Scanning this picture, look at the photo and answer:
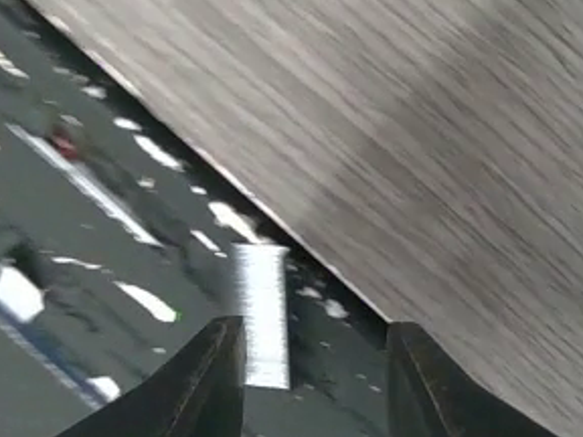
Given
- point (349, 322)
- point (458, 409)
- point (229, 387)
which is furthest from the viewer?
point (349, 322)

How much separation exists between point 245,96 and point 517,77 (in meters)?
0.05

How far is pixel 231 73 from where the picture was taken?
158 mm

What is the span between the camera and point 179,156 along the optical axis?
0.17 metres

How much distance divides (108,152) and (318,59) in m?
0.05

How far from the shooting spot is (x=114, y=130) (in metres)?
0.17

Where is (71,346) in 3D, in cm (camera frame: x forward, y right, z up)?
(19.0, -5.2, -3.1)

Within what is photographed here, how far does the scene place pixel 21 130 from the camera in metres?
0.17

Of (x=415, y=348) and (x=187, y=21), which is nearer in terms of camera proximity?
(x=415, y=348)

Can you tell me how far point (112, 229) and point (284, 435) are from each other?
6.1 cm

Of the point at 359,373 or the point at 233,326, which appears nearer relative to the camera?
the point at 233,326

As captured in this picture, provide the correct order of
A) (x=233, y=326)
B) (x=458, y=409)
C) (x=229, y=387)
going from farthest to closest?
(x=233, y=326), (x=229, y=387), (x=458, y=409)

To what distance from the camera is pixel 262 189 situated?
0.539 ft

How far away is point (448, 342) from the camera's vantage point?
0.537 ft

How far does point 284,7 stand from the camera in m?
0.15

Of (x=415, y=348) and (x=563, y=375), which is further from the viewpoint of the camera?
(x=563, y=375)

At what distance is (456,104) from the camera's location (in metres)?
0.15

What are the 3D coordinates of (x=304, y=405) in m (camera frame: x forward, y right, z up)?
(0.178, 0.003, -0.042)

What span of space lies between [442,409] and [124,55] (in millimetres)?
102

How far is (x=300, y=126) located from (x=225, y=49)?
21 mm

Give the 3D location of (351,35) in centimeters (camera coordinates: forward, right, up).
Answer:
(15.0, 1.1, 3.4)

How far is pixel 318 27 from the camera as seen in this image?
15.1 cm

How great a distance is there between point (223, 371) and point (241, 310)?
0.06 meters
